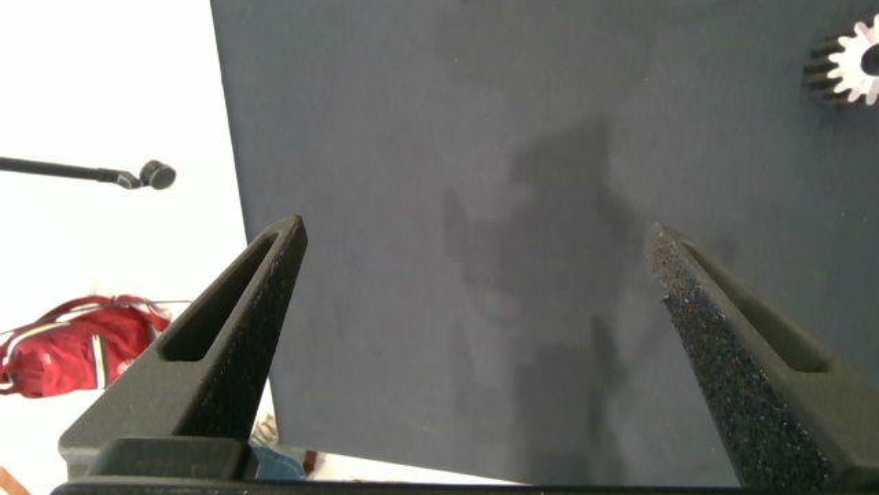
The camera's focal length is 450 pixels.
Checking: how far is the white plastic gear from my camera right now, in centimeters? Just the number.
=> 22.5
